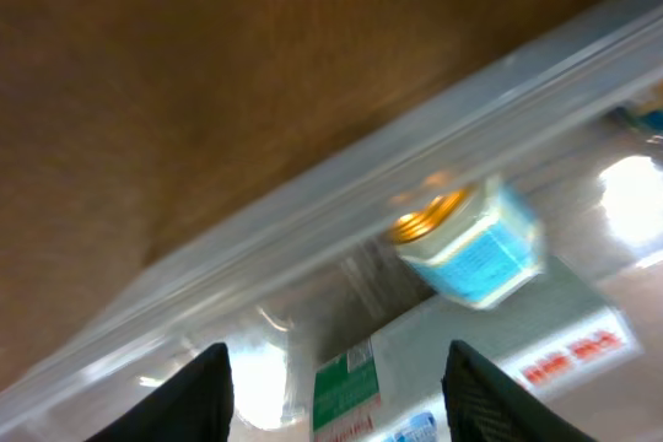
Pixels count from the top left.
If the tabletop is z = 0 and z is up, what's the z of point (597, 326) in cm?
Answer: 5.7 cm
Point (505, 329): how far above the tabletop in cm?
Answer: 4.6 cm
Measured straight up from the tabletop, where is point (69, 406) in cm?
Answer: 0.0 cm
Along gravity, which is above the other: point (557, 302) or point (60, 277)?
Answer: point (557, 302)
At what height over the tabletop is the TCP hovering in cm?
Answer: 8.3 cm
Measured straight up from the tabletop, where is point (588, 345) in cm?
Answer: 5.7 cm
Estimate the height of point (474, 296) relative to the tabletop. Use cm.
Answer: 4.2 cm
